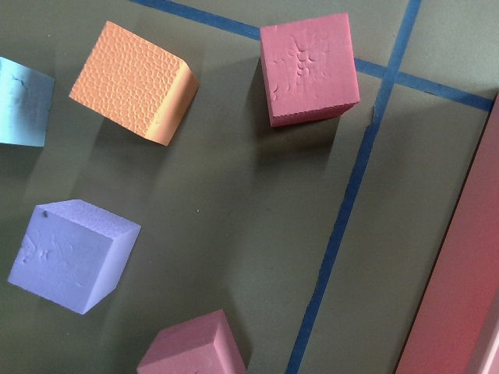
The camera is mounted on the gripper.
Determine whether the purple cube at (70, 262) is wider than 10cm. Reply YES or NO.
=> NO
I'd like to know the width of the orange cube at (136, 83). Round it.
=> 8cm
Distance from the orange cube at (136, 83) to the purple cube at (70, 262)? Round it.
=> 13cm
